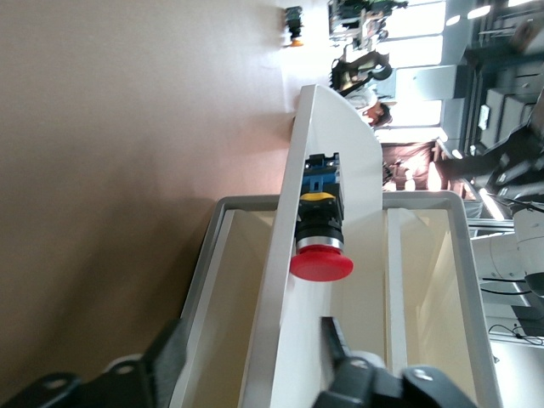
Where in the image can you see a button? Answer 'absent' if you can't see it. (x=320, y=231)
Q: distance between the drawer wall @ (x=285, y=280) and the surface at (x=297, y=307), in meters? Just the number. Answer 'absent' if you can't see it. 0.078
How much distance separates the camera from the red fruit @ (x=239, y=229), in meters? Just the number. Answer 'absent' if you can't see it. absent
